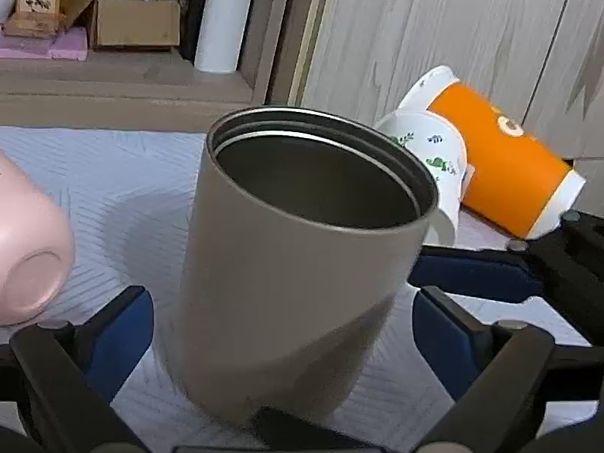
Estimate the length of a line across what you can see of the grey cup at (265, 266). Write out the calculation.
True size ≈ 6.8 cm
Opposite edges: (187, 250), (397, 294)
Size in the image = sqrt((397 - 187)^2 + (294 - 250)^2) = 215 px
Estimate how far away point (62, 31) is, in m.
0.725
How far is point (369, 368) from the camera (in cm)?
23.9
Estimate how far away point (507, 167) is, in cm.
35.4
